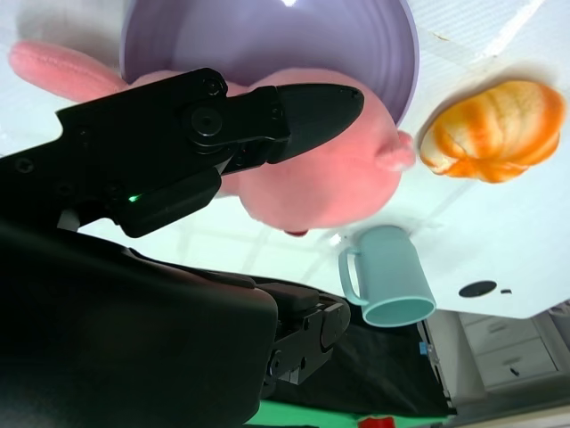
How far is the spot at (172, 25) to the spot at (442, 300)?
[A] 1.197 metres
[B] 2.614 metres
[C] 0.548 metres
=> [C] 0.548 metres
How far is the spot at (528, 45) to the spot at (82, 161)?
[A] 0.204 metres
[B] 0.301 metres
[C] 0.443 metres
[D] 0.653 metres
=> [B] 0.301 metres
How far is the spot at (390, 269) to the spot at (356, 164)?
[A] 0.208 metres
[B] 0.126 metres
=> [A] 0.208 metres
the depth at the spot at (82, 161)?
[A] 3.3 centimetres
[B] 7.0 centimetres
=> [B] 7.0 centimetres
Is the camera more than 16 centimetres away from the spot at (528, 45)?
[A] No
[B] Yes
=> [B] Yes
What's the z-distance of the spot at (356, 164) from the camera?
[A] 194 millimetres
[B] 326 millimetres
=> [A] 194 millimetres
